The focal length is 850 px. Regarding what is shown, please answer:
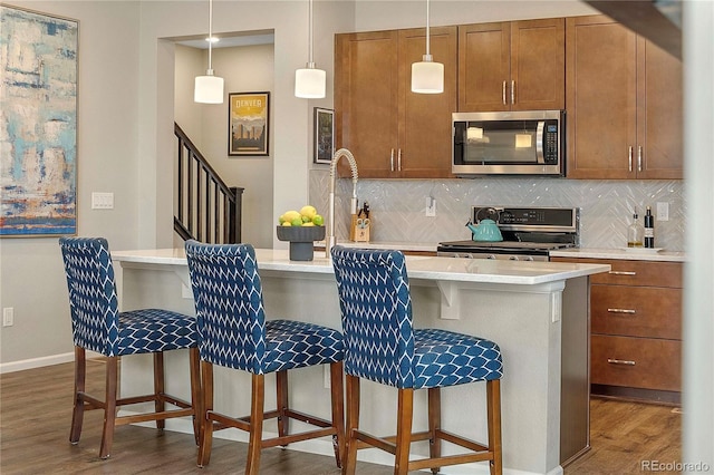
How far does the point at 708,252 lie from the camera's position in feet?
1.51

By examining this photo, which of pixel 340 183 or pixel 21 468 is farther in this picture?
pixel 340 183

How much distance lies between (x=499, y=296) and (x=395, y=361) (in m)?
0.71

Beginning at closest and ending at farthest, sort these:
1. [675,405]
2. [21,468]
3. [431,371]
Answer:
1. [431,371]
2. [21,468]
3. [675,405]

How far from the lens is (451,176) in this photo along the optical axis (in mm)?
6066

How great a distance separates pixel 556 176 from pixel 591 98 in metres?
0.57

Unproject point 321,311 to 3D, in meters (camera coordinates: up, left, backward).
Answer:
(-0.35, 0.17, -4.00)

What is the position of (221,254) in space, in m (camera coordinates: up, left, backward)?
(-0.07, 0.53, -3.31)

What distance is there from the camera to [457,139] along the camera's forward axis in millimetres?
5922

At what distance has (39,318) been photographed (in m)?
5.98

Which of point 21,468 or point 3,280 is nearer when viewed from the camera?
point 21,468

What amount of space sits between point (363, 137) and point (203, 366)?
3.07 m

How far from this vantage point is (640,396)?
5.20 m

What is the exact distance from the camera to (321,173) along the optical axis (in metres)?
6.37

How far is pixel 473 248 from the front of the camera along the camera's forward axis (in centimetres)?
572

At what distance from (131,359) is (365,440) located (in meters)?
1.77

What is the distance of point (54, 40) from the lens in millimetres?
6031

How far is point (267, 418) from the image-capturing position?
3770 millimetres

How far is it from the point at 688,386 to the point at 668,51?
0.24m

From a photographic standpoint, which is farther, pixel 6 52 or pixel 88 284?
pixel 6 52

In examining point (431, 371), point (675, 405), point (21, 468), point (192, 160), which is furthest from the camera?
point (192, 160)

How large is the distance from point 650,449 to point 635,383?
4.00ft

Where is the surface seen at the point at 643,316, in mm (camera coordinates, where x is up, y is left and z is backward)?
(-482, -1754, -5180)
